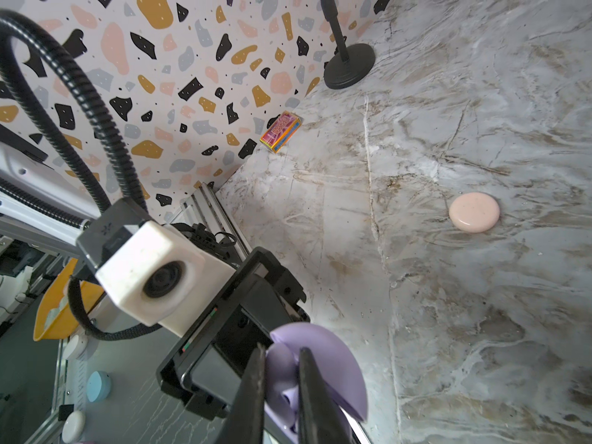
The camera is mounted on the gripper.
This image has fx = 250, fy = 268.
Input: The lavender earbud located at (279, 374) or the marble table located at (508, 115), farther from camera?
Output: the marble table
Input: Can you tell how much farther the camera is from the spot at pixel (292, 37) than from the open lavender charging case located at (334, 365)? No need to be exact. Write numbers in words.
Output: forty-nine centimetres
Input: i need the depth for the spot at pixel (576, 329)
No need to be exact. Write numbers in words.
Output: twenty-five centimetres
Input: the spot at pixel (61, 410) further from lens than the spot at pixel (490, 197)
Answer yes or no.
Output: yes
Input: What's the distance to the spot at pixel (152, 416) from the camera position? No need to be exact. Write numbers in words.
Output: forty-two centimetres
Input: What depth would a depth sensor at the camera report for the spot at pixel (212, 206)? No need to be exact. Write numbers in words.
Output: fifty-nine centimetres
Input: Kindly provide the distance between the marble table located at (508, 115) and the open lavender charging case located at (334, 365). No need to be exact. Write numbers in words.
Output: forty-three centimetres
